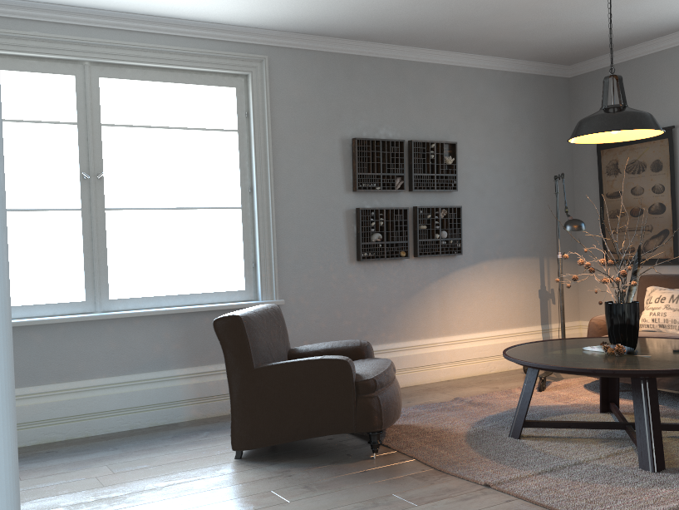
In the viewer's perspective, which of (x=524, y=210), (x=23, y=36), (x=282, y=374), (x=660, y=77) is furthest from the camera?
(x=524, y=210)

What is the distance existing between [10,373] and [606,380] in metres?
4.81

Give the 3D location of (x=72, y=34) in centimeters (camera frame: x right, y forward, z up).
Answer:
(-172, 472, 142)

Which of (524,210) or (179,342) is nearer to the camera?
(179,342)

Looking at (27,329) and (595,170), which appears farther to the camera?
(595,170)

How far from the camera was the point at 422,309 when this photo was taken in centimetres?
609

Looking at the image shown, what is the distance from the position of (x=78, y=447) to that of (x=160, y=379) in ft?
2.35

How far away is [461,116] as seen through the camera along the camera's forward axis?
634cm

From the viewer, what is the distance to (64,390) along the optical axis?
4632mm

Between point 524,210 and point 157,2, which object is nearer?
point 157,2

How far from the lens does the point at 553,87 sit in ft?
22.6

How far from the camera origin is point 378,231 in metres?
5.80

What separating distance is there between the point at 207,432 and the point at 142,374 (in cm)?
62

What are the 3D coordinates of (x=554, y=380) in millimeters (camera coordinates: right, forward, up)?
(1721, 5932, -1004)

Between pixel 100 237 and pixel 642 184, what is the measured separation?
14.6ft

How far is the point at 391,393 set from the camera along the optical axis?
13.3 ft

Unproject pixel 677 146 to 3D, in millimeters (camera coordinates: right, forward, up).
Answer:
(2759, 6075, 882)

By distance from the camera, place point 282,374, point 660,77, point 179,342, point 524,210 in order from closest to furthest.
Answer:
point 282,374 → point 179,342 → point 660,77 → point 524,210

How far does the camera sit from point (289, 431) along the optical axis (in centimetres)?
392

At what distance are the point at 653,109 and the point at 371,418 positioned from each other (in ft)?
13.2

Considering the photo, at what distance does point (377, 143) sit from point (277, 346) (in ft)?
7.09

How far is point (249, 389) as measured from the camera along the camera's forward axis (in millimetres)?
3952

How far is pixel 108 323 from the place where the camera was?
480 cm
